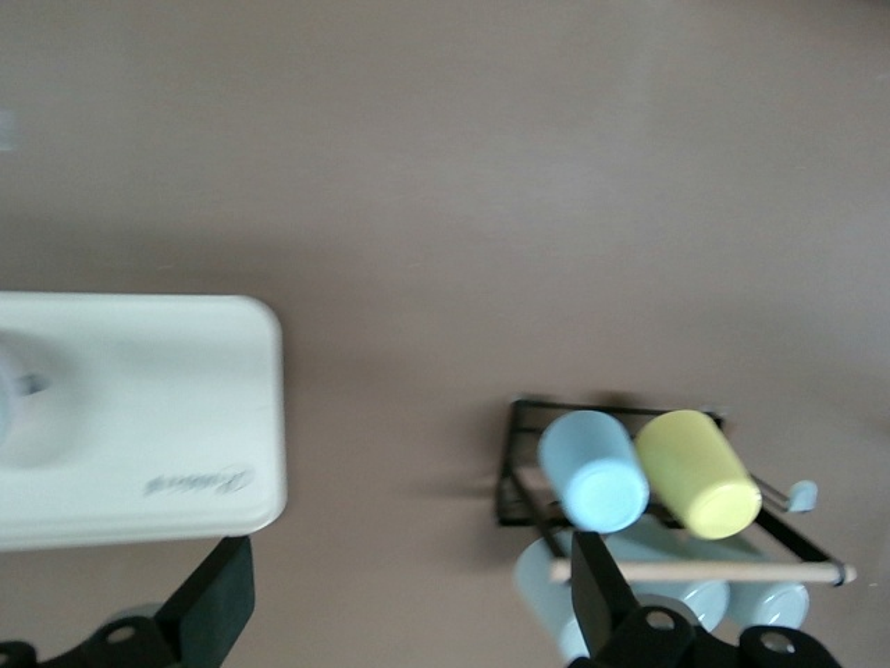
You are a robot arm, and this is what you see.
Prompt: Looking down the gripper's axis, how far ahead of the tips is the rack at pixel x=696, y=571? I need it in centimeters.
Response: 20.8 centimeters.

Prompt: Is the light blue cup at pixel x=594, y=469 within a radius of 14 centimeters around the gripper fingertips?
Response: No.

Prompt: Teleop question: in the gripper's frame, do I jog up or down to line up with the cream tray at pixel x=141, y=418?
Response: Down.

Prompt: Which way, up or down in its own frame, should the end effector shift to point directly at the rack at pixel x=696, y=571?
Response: Down.

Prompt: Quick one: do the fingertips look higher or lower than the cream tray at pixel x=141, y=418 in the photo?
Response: Lower.

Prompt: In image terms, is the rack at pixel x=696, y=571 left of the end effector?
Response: No.

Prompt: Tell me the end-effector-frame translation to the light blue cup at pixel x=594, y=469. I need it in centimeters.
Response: Right: 11.2 centimeters; down: 4.8 centimeters; forward: 21.2 centimeters.

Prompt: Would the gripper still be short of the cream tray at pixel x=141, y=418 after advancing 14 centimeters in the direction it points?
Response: Yes.

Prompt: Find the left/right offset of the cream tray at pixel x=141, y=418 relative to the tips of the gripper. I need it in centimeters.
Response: Left: 25.6 centimeters.

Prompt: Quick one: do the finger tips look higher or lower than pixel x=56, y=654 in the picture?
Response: Higher.

